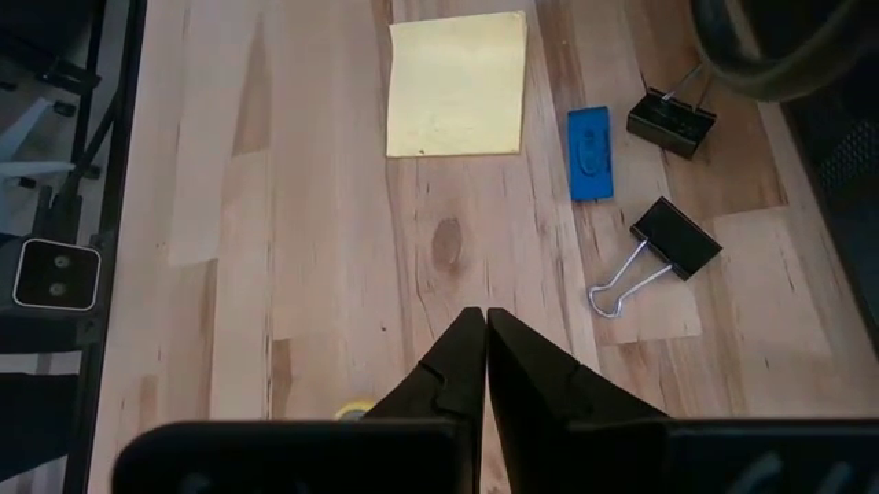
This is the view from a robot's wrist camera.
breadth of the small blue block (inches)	0.7
